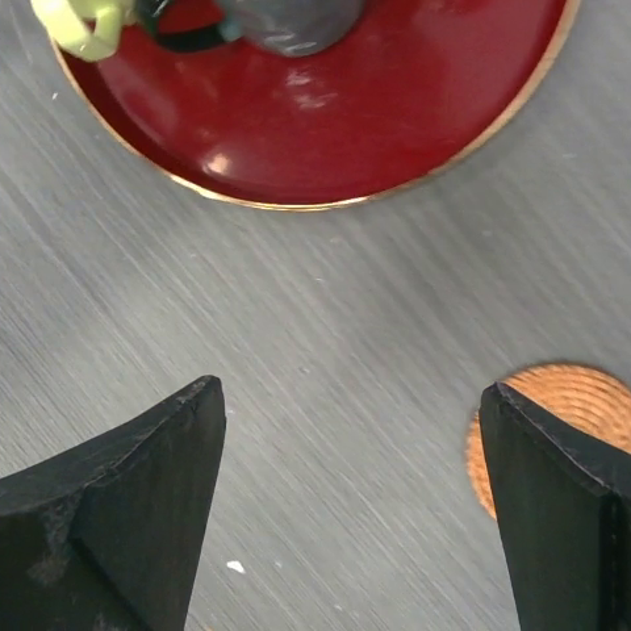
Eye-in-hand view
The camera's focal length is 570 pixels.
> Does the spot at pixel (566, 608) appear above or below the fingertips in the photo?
In the photo, the spot at pixel (566, 608) is below the fingertips.
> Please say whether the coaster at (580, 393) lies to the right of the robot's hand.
yes
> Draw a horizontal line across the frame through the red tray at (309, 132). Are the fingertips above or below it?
In the frame, the fingertips are below the red tray at (309, 132).
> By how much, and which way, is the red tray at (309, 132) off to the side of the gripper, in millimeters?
Something like 27 mm left.
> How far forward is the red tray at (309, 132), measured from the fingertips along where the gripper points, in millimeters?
Approx. 211 mm.
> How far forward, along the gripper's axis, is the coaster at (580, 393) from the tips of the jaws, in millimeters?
Still 94 mm.
